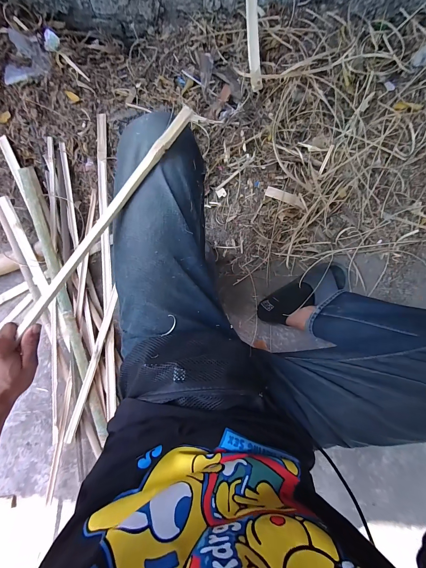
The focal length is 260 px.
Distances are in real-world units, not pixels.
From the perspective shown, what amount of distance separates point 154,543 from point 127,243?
334mm

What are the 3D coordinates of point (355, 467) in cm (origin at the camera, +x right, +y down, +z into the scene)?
(44.2, 57.1, 79.3)

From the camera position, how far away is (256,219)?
0.79m

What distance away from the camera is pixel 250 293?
80.3 centimetres

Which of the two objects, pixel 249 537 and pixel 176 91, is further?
pixel 176 91

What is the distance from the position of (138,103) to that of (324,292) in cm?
78.4

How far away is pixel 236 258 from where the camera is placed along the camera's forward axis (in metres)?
0.81

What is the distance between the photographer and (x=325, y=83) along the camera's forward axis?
708 mm

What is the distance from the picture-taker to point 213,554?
8.07 inches

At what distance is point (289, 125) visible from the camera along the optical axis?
72.9cm

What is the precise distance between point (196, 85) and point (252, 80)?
168 mm

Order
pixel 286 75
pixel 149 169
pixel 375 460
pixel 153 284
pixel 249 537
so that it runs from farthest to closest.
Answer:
pixel 375 460 > pixel 286 75 > pixel 153 284 > pixel 149 169 > pixel 249 537

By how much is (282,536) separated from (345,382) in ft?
0.88

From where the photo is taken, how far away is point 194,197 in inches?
15.78

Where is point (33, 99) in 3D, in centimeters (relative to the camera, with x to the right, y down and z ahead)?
(-51.5, -52.9, 73.2)

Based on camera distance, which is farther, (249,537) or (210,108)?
(210,108)

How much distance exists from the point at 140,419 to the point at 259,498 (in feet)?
0.59

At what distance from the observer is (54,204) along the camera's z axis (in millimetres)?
766

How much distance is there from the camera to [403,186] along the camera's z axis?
2.613 feet

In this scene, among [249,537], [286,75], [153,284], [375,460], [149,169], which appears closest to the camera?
[249,537]

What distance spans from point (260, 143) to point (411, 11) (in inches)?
21.39

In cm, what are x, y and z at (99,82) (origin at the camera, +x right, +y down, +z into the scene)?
(-33.2, -59.0, 74.9)

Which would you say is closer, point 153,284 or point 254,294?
point 153,284
